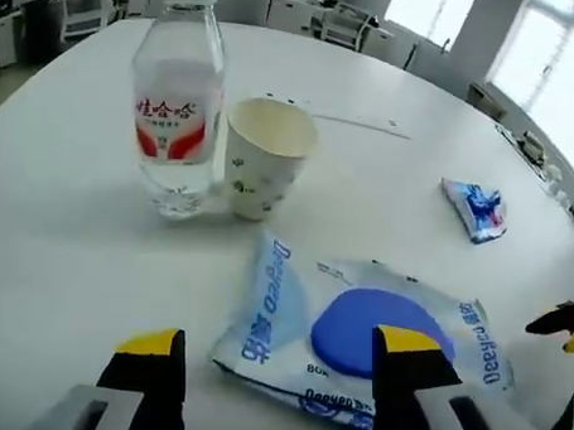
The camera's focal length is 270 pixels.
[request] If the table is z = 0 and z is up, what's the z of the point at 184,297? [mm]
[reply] It's 0mm up.
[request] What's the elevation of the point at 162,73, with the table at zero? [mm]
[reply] It's 119mm up.
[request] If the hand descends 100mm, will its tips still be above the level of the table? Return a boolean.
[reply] false
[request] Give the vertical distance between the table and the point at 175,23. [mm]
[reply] Its height is 144mm.
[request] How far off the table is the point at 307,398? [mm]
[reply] It's 37mm up.
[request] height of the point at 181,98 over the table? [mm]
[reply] Its height is 106mm.
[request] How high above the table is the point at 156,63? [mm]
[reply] It's 123mm up.
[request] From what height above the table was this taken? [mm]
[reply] The camera is at 172mm.
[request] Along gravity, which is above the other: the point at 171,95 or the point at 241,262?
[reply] It's the point at 171,95.
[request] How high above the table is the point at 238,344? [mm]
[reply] It's 37mm up.
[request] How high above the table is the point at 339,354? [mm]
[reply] Its height is 32mm.
